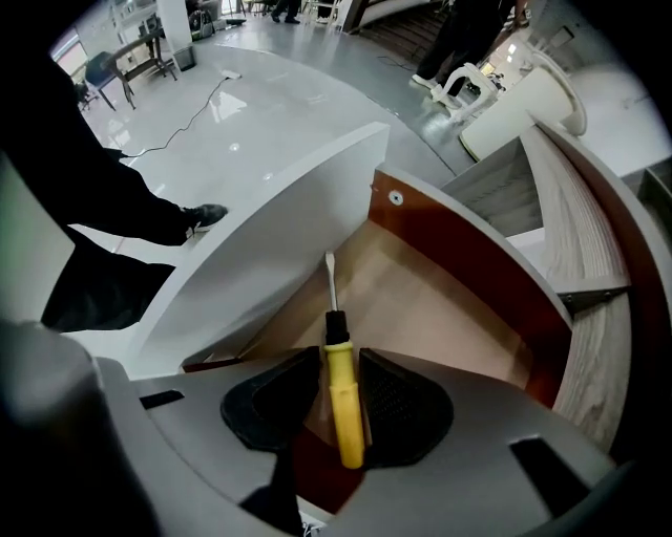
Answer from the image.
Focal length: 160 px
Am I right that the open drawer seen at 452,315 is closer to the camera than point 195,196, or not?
Yes
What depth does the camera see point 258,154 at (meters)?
Approximately 0.639 m
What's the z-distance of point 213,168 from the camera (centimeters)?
Approximately 58.2 cm
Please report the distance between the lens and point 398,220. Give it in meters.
Approximately 0.120 m
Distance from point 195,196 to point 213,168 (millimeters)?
Approximately 169 mm
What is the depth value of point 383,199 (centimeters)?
Approximately 11.4 cm
